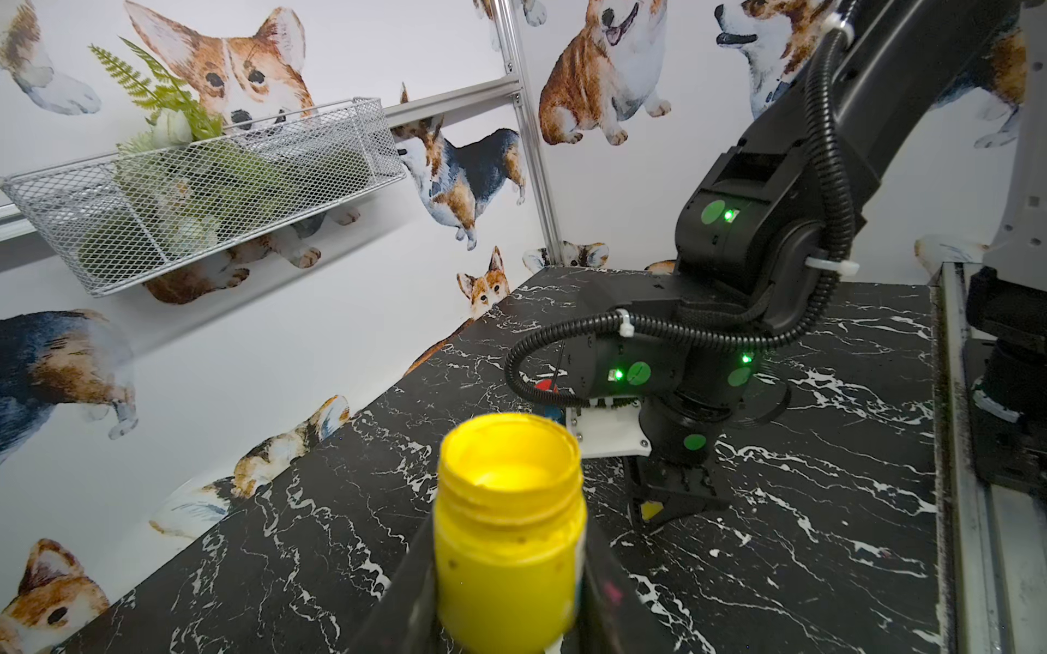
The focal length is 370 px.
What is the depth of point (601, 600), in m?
0.068
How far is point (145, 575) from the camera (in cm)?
51.1
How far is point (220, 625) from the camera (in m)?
0.395
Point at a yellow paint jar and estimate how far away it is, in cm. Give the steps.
Location: (510, 502)
Edges: (434, 533), (583, 533)
Size in the image = 583 - 434 = 149 px
True size ≈ 2.9 cm
Depth = focal length × true size / size in the image = 370 × 2.9 / 149 = 7.2 cm
